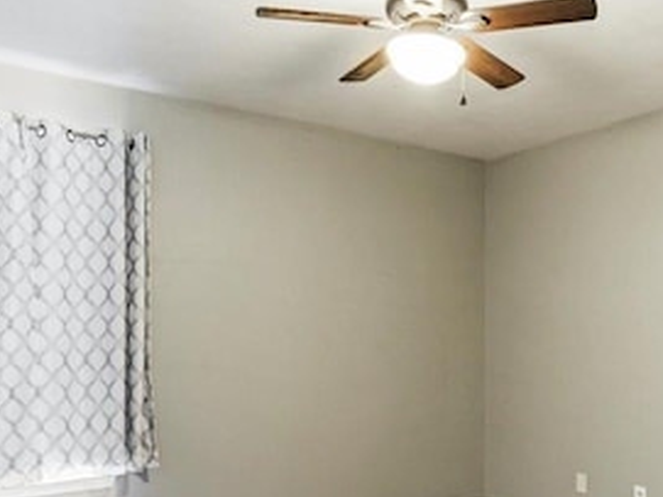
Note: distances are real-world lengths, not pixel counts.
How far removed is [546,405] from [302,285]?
174cm

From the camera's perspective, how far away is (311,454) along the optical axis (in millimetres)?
3944

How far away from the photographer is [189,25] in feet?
9.70

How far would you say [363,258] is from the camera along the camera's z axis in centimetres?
429

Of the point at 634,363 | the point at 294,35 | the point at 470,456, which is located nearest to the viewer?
the point at 294,35

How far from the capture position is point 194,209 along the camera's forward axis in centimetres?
380

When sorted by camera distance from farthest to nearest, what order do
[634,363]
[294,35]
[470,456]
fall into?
1. [470,456]
2. [634,363]
3. [294,35]

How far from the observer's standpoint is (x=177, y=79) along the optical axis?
11.6 feet

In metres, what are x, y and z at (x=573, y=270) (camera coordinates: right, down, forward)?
(1.52, 0.15, 4.04)

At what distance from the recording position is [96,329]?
3.38 m

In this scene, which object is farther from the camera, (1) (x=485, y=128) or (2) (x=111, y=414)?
(1) (x=485, y=128)

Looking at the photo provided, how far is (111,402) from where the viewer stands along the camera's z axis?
3369 mm

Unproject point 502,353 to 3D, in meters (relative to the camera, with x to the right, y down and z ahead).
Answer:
(1.20, 0.74, 4.52)

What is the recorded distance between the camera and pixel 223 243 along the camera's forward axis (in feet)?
12.7

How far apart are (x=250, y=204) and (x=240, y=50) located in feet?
3.34

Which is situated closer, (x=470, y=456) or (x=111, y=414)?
(x=111, y=414)

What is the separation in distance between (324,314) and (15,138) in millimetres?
1802

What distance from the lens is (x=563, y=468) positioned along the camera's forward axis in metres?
3.93

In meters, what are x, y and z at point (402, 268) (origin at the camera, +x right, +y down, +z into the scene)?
(0.49, 0.15, 4.42)

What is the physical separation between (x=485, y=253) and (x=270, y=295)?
1.67 m

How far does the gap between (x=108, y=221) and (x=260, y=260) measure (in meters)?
0.84

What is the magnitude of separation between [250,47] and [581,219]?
2.18m
